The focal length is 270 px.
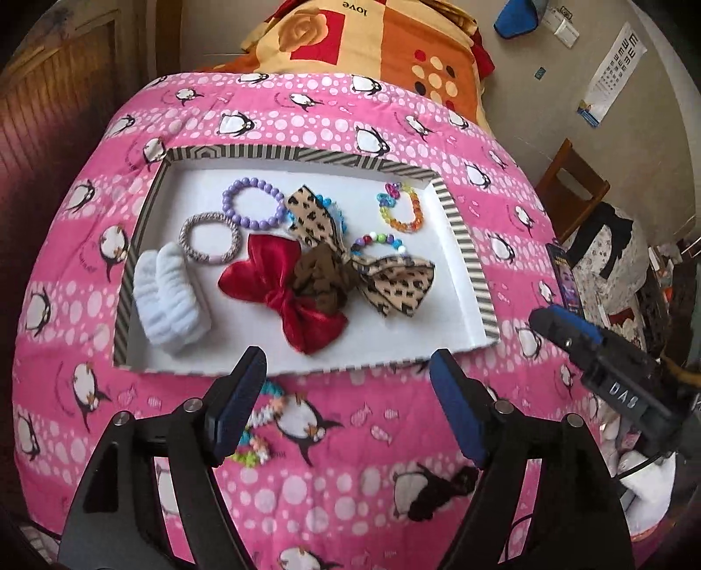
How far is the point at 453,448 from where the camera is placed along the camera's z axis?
8.23 inches

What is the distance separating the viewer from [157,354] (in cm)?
17.0

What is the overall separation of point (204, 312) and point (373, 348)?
0.142 metres

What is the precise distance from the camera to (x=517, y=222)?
389 millimetres

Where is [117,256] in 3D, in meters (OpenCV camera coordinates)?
(-0.219, -0.030, 0.188)

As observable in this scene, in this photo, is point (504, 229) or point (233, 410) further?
point (504, 229)

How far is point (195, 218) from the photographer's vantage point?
0.734ft

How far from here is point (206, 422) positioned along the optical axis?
0.219 feet

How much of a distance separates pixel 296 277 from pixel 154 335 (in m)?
0.121

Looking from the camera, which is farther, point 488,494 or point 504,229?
point 504,229

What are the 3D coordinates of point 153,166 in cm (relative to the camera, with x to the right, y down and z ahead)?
(-23.1, -14.4, 23.7)

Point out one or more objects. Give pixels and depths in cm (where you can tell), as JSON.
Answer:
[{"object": "purple bead bracelet", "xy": [254, 203]}, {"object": "leopard bow", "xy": [389, 280], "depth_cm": 22.5}, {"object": "wooden chair", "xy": [574, 188]}, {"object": "grey hair tie", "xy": [210, 236]}, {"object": "orange patterned blanket", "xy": [376, 39]}, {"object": "red bow", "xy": [285, 293], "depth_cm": 20.4}]

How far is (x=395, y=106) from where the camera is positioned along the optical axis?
15.05 inches

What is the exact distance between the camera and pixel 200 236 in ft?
0.734

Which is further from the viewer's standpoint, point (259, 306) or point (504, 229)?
point (504, 229)

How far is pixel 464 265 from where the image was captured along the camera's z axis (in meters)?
0.281

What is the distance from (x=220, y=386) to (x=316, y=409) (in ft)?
0.426

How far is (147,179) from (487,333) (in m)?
0.407
